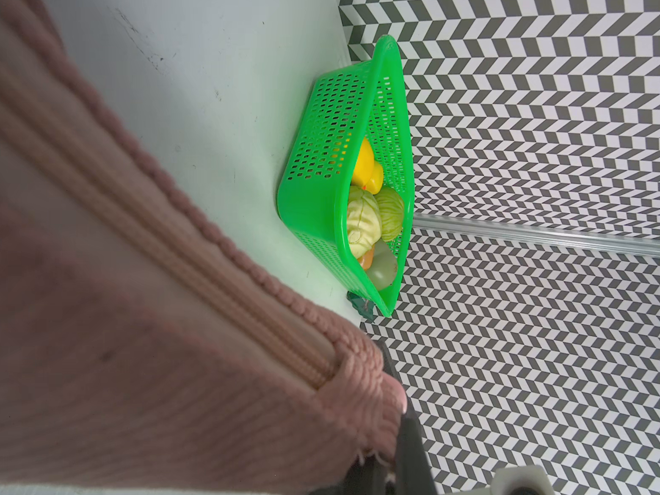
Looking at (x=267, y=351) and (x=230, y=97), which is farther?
(x=230, y=97)

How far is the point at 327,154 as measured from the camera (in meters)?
0.291

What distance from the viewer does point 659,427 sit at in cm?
49.7

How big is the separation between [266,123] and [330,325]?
26.3cm

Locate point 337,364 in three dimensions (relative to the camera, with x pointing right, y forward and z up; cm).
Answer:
(0.3, 8.2, -3.2)

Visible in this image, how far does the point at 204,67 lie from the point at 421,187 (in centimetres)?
60.2

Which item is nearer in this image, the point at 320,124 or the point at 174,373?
the point at 174,373

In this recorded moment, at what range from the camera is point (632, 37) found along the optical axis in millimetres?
313

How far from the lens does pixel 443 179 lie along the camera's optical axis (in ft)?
2.199

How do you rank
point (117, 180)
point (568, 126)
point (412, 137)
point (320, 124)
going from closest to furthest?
1. point (117, 180)
2. point (320, 124)
3. point (568, 126)
4. point (412, 137)

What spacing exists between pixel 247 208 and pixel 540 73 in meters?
0.441

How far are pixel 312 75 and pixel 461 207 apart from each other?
0.550 metres

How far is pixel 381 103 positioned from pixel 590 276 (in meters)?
0.688

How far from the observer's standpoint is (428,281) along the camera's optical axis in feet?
2.545

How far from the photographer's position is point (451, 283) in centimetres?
75.4

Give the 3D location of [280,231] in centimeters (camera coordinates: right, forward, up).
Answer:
(-5.5, 34.4, 1.6)

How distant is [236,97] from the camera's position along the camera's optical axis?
264 mm

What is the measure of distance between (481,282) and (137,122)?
0.769 m

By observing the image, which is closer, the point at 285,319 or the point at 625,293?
the point at 285,319

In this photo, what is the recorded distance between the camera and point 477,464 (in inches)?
23.23

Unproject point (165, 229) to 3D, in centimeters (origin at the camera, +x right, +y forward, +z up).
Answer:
(-3.9, 7.4, 0.4)

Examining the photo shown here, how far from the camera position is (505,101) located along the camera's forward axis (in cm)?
44.2

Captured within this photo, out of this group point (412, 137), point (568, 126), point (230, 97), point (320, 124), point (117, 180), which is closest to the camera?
point (117, 180)
